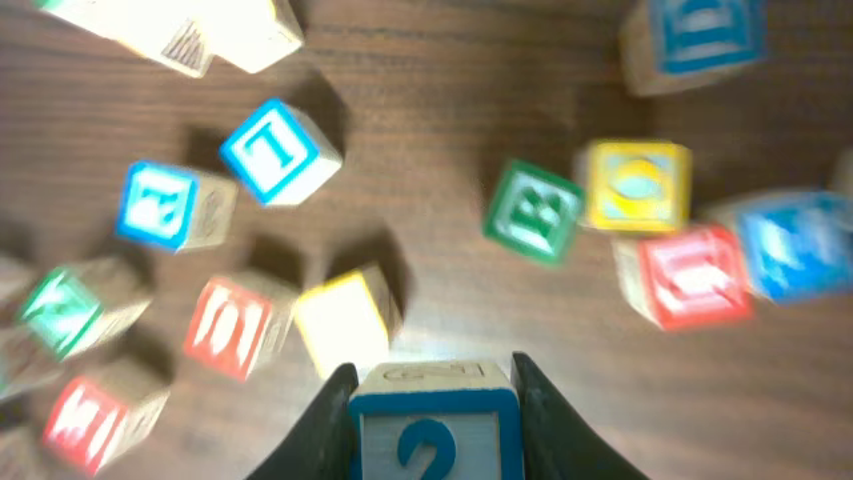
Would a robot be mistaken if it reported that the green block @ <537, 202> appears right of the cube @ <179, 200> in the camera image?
No
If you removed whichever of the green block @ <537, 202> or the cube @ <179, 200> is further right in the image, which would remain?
The cube
